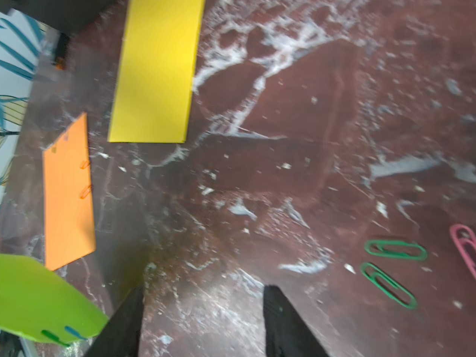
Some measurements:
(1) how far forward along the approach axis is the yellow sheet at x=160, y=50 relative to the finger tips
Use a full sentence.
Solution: The along-axis distance from the fingertips to the yellow sheet at x=160, y=50 works out to 28.3 cm.
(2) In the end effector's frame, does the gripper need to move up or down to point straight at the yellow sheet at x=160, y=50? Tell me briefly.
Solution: You'd move up.
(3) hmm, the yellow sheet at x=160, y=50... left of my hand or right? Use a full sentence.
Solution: The yellow sheet at x=160, y=50 is positioned to the gripper's left.
